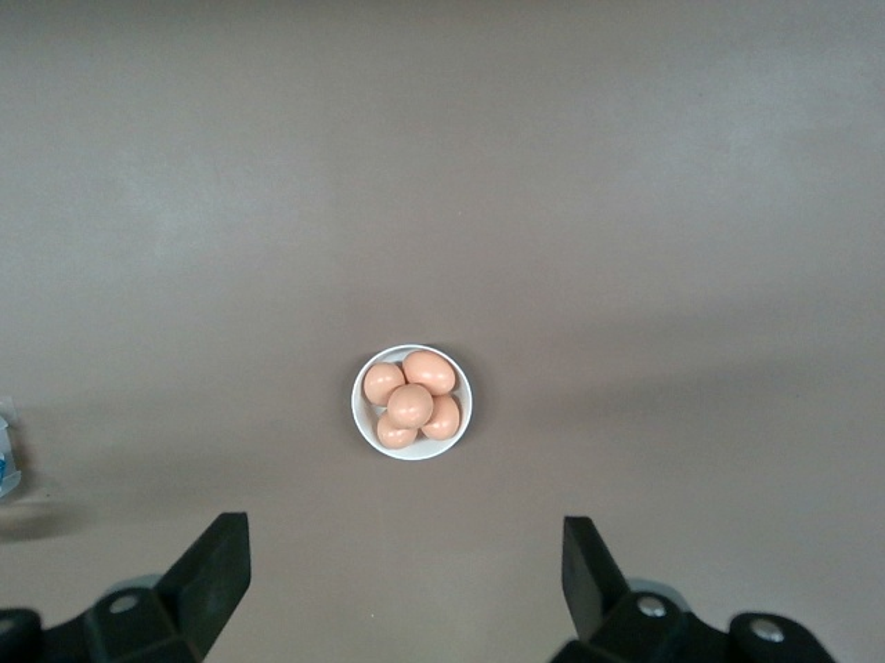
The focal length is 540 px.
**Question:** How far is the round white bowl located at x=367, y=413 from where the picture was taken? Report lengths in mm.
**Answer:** 539 mm

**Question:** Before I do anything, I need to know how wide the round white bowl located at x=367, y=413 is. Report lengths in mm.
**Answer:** 119 mm

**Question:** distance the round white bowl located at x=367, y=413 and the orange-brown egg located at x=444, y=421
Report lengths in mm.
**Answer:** 82 mm

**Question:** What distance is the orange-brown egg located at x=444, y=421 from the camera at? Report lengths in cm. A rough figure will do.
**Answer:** 51 cm

